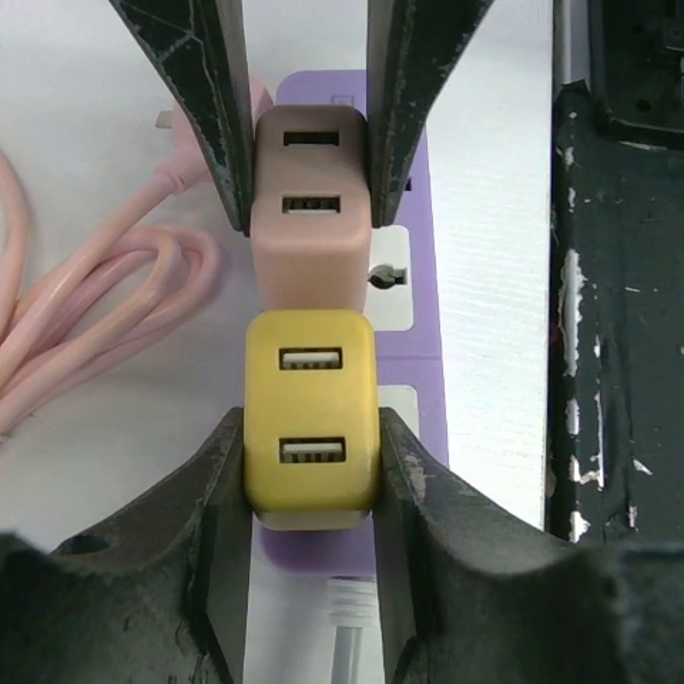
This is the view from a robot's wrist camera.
Sliding the camera sideways to get the pink plug seen at column 187, row 170 out of the shot quickest, which way should it move, left or right?
Answer: Right.
From the camera's view, which side of the yellow plug seen at column 312, row 433 should I push, right or left, to slide it toward the pink plug seen at column 187, row 170?
Answer: Right.
Subtracting the camera distance of the pink plug seen at column 187, row 170 from that of the yellow plug seen at column 312, row 433, is the result negative or positive?
Answer: Negative.
